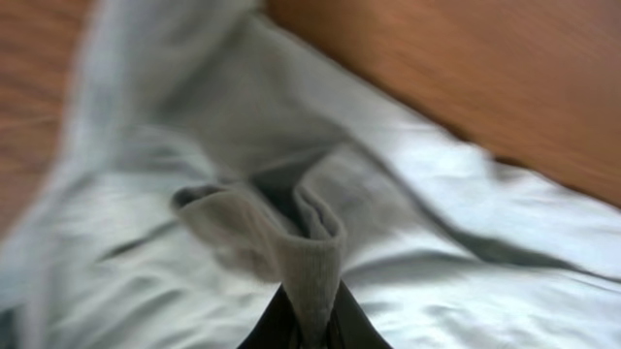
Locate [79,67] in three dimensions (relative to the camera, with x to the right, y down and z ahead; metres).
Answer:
(-0.096, -0.044, 0.128)

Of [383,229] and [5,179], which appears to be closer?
[5,179]

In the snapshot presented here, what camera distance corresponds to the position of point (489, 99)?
0.214 m

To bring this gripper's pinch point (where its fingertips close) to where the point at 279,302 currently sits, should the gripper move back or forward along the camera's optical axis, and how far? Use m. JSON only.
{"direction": "back", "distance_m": 0.024}

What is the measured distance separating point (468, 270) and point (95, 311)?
226 millimetres

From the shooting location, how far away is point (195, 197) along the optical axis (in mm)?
149

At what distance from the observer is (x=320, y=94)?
0.165 meters

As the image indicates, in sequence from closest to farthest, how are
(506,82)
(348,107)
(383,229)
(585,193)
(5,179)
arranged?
(5,179) → (348,107) → (383,229) → (506,82) → (585,193)

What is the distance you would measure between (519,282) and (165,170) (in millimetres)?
265

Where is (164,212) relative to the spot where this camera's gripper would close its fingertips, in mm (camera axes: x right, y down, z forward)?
(-68, -16, 51)

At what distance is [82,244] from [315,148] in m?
0.118

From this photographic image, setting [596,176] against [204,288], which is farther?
[596,176]

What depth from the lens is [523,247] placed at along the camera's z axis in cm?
24.0

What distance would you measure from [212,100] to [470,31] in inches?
6.52

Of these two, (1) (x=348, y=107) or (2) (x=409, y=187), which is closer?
(1) (x=348, y=107)

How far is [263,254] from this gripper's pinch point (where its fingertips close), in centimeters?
7.0

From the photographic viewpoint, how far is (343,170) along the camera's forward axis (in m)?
0.179

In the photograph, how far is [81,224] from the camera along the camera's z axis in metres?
0.137

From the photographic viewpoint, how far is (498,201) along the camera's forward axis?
0.735ft

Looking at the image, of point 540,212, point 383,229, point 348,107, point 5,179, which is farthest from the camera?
point 540,212

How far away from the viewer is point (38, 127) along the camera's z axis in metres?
0.126

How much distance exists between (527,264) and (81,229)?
0.295m

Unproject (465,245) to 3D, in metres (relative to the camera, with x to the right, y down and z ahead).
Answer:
(0.107, 0.050, 0.221)

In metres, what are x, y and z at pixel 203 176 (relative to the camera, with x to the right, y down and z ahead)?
(-0.052, 0.001, 0.149)

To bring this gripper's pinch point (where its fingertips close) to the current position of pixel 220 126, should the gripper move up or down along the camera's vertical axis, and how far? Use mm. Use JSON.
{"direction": "up", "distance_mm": 57}

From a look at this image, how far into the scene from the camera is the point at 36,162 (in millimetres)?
127

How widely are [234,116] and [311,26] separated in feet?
0.203
